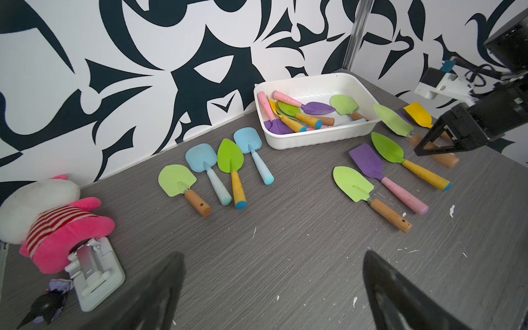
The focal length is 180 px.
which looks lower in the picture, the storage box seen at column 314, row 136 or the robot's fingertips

the robot's fingertips

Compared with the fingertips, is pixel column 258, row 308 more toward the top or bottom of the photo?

bottom

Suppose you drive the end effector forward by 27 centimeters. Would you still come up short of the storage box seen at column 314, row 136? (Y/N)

Y

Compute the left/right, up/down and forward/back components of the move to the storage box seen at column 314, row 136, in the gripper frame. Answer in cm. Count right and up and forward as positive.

[12.0, -8.4, 39.7]

